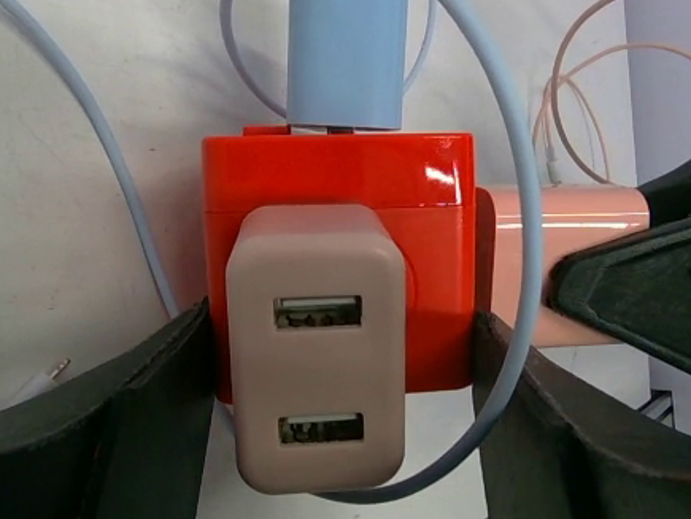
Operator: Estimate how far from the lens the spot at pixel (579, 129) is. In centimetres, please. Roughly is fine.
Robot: Roughly 49 cm.
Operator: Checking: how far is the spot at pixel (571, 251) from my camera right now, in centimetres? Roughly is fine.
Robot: Roughly 15 cm from the viewpoint.
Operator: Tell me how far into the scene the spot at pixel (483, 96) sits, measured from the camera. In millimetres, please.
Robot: Somewhere near 349 mm.
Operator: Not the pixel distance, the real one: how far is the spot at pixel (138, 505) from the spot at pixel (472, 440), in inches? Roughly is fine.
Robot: Approximately 2 in.
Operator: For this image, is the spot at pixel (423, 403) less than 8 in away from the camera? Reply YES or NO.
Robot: NO
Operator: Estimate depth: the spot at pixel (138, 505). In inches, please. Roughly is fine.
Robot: 4 in.
